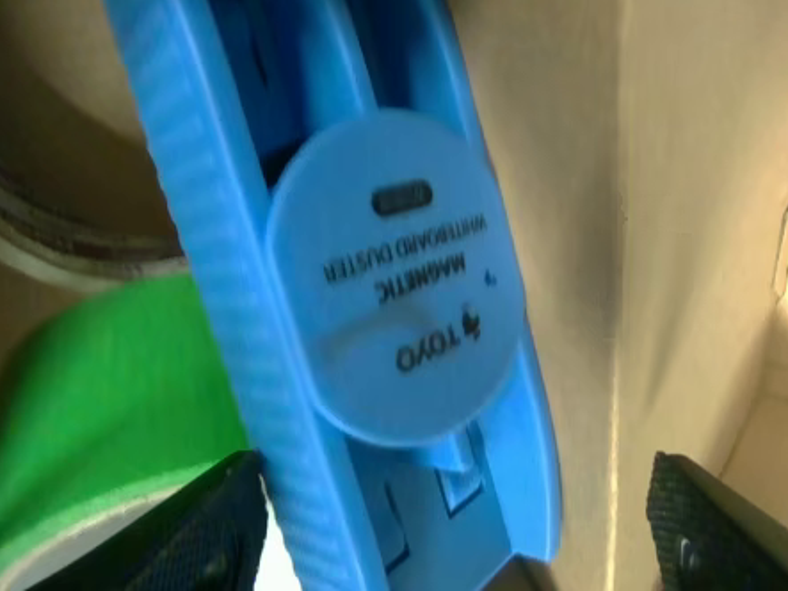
> The blue plastic case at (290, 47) sits on which side of the fingers, left or right?
left
> Is the blue plastic case beyond where the jaws end up after a 1 cm advance along their pointing direction? Reply YES or NO.
YES
> Relative to the gripper, is the green tape roll at (120, 422) on the left? Reply YES or NO.
YES
> Compute the depth of the green tape roll at (120, 422) in camera coordinates. Measure in cm. Round it. Leave out the unit.
10
> In the hand cam, gripper up or down to aim squarely at the blue plastic case?
up
